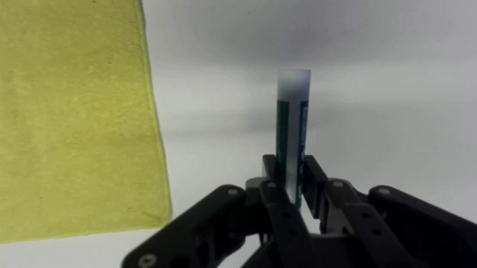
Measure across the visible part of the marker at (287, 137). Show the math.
Actual size ≈ 1.6 cm
Edge pixels: (276, 137), (305, 139)
Size in pixels = √((305 - 276)² + (139 - 137)²) = 29 px
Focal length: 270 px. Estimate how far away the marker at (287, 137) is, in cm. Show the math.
Distance = focal length × actual size / size in pixels = 270 × 1.6 / 29 = 14.9 cm
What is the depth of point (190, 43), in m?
0.250
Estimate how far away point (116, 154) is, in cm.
27.8
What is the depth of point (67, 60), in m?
0.247
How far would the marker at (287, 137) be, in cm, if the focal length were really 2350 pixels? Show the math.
Distance = focal length × actual size / size in pixels = 2350 × 1.6 / 29 = 129.7 cm
